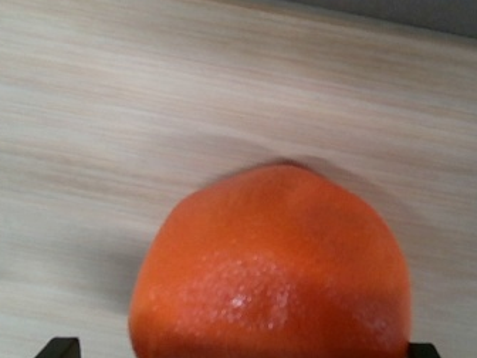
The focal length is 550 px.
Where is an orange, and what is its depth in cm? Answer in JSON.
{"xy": [269, 313], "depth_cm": 12.6}
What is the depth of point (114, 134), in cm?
16.6
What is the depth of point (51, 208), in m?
0.18
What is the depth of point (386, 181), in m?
0.17
